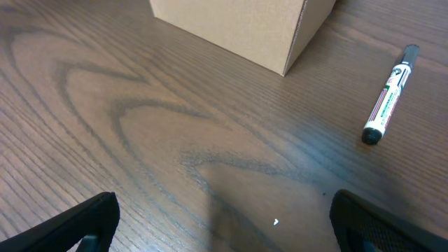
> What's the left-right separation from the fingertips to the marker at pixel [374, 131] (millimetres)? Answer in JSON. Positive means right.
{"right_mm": 129}
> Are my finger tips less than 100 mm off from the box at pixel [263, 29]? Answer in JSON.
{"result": false}
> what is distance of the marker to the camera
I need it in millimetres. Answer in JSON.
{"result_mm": 192}
